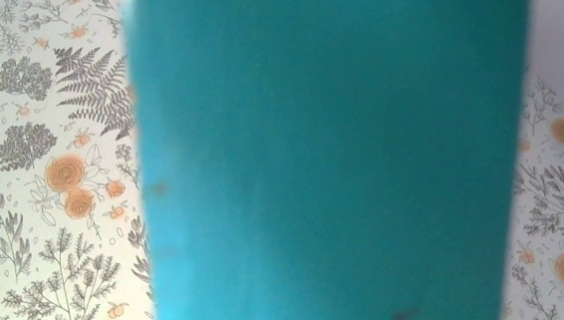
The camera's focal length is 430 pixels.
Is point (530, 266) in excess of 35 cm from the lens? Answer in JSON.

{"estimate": true}

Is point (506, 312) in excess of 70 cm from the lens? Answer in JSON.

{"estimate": false}

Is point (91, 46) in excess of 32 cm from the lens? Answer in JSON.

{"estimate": true}

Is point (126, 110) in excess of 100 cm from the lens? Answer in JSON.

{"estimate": false}

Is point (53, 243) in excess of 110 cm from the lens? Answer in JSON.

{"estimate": false}

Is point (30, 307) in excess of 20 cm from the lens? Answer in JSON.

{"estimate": true}

